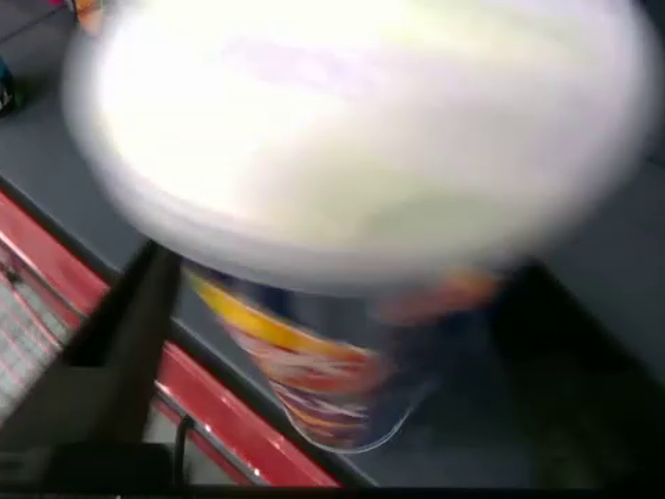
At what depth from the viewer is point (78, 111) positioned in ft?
1.158

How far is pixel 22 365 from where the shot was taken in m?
1.116

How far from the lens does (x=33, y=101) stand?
14.07 inches

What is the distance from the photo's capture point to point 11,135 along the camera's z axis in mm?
336

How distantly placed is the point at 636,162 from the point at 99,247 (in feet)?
1.232

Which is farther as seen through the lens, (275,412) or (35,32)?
(35,32)

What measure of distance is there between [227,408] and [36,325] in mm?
1178

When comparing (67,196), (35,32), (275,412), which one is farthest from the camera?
(35,32)

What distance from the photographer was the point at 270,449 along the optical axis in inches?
9.22

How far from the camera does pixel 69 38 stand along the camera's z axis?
0.405 metres

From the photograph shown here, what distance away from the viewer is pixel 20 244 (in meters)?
0.316

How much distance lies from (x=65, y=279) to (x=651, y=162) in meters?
0.416

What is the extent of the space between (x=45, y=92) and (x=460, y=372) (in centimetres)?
38.5

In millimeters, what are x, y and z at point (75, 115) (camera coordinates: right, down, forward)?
(-206, -107, 350)

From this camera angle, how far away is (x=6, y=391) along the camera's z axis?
1.078 m

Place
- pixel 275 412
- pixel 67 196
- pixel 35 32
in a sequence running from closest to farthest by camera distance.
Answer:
pixel 275 412 < pixel 67 196 < pixel 35 32

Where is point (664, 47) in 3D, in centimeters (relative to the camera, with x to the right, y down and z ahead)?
(19.6, -12.0, 29.1)

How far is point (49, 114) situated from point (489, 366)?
1.213 ft

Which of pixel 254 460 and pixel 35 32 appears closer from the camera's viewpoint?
pixel 254 460

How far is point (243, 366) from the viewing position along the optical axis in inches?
9.62

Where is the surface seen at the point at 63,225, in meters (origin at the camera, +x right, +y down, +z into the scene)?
(-0.181, -0.016, 0.293)

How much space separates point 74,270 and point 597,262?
1.094 ft

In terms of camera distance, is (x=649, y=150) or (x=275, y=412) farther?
(x=649, y=150)
